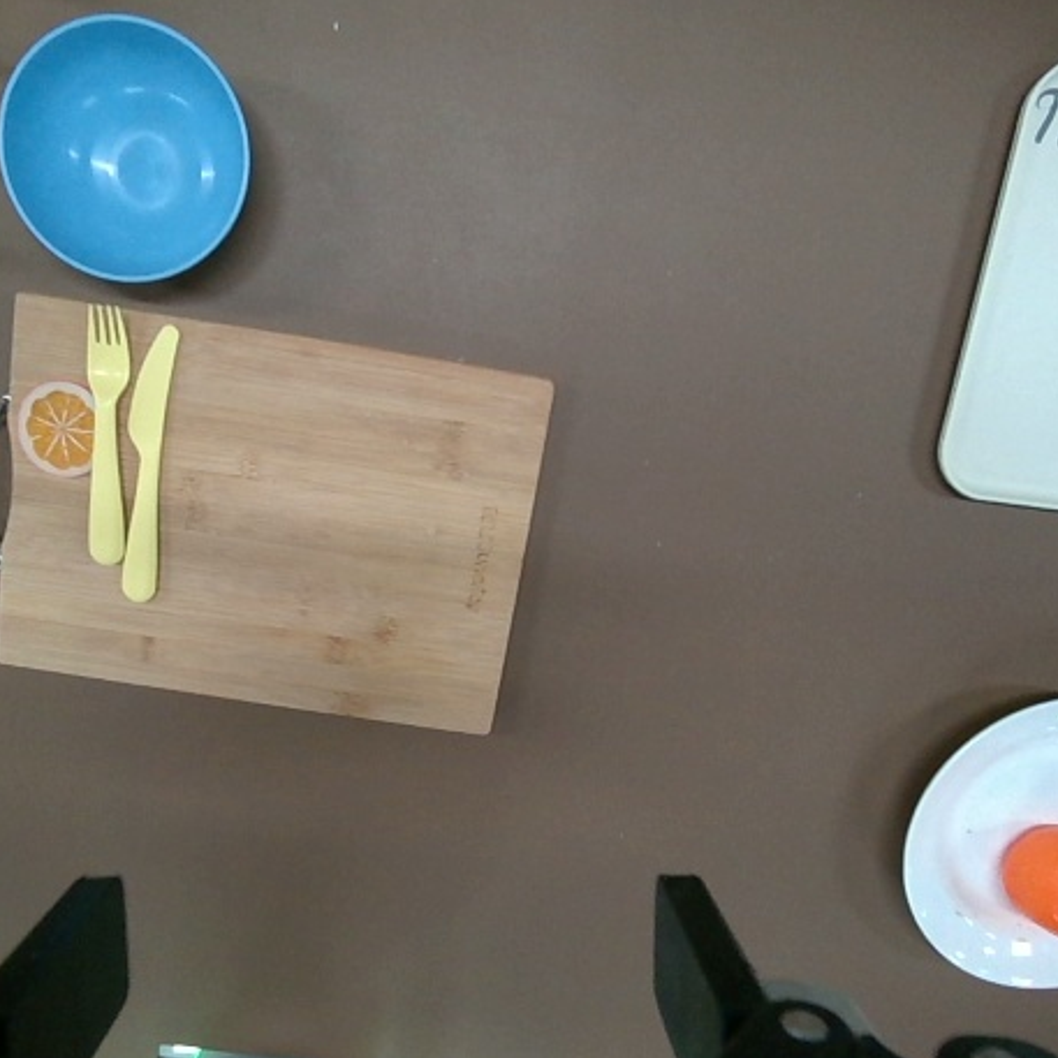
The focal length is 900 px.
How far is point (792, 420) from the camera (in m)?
0.574
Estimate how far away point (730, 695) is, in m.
0.615
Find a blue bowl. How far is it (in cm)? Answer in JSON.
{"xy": [126, 151], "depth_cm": 51.8}
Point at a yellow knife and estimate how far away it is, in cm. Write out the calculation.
Position in the image: (151, 394)
Edges: (133, 600), (157, 333)
Size in pixels = sqrt((157 - 133)**2 + (600 - 333)**2) = 268 px
Actual size ~ 16.8 cm
Depth = focal length * actual size / size in pixels = 900 * 16.8 / 268 = 56.4 cm
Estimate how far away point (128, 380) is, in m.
0.543
